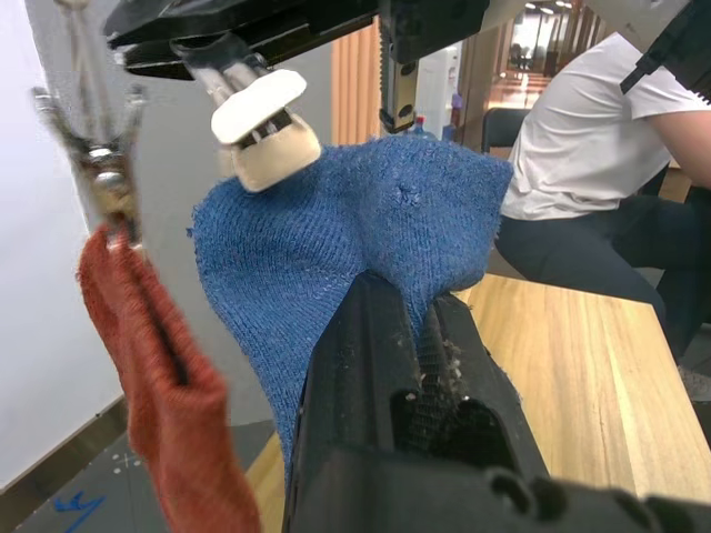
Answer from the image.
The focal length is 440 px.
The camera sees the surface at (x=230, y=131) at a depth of 105mm.
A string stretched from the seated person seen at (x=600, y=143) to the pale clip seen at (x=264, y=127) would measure 945mm.
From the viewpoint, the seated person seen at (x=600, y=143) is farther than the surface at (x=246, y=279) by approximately 757mm.
